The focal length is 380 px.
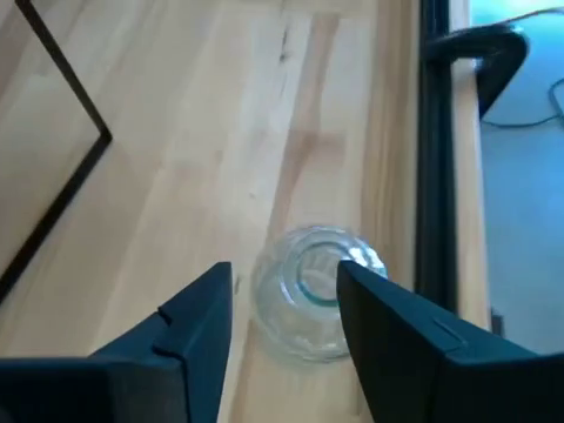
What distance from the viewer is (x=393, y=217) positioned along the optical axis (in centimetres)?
26.1

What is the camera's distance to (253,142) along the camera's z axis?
0.931 ft

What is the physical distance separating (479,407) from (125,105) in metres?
0.31

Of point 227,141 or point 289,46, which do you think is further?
point 289,46

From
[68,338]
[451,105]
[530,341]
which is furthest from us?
[530,341]

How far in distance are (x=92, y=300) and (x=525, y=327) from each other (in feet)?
3.92

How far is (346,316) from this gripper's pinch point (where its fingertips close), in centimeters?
1.9

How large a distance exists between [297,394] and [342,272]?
0.14 metres

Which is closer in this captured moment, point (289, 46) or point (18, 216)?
point (18, 216)

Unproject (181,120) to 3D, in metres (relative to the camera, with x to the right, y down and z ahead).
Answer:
(-0.078, -0.071, 0.291)

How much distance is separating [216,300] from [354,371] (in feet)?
0.55

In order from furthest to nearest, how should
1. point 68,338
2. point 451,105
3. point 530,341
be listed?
point 530,341 > point 451,105 > point 68,338

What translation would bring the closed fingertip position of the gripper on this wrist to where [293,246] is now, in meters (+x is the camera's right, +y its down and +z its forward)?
(0.004, 0.003, 0.131)

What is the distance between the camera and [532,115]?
1.42 meters

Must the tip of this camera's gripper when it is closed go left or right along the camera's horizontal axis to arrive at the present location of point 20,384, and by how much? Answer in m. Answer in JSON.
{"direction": "left", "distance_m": 0.027}

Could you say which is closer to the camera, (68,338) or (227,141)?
(68,338)

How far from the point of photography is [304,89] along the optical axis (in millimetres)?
308

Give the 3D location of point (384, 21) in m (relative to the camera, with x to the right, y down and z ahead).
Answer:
(0.091, -0.170, 0.346)

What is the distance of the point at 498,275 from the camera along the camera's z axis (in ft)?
3.78

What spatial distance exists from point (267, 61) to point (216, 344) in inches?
11.29

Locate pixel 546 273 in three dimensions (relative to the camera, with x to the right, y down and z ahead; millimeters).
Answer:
(770, 180, 1160)

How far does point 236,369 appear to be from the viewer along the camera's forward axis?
0.21 meters

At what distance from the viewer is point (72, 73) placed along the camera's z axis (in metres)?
0.30

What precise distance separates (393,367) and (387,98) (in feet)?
0.87

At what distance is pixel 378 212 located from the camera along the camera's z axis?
0.862 ft

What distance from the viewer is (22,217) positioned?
0.815ft

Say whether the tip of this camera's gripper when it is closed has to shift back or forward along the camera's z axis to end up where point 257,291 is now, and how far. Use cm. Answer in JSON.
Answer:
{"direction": "forward", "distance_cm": 12.3}
